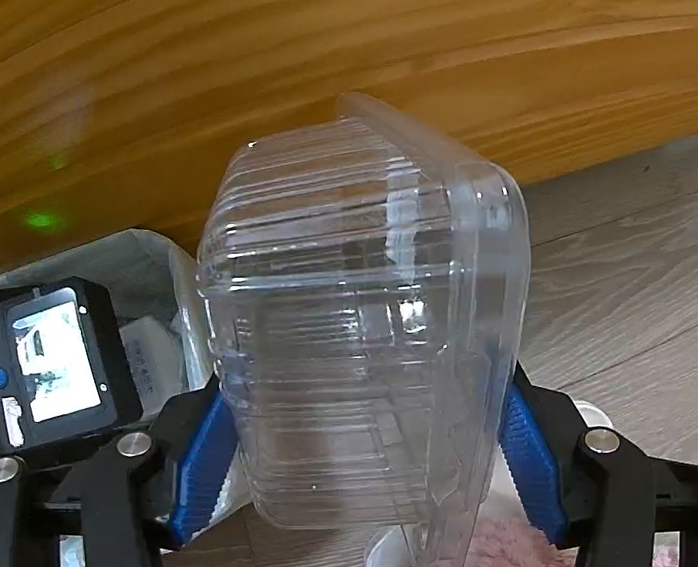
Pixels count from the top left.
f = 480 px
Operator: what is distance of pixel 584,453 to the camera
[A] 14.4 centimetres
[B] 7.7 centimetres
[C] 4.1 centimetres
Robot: B
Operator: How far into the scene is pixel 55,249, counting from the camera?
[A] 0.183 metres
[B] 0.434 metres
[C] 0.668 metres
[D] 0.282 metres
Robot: D
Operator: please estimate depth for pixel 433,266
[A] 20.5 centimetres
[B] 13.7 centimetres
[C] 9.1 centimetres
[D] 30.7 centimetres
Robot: C
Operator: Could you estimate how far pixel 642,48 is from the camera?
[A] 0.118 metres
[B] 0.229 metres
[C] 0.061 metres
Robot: B
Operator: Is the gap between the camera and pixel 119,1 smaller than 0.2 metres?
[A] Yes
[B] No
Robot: A
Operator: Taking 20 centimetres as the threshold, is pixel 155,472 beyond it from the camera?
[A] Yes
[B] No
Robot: B
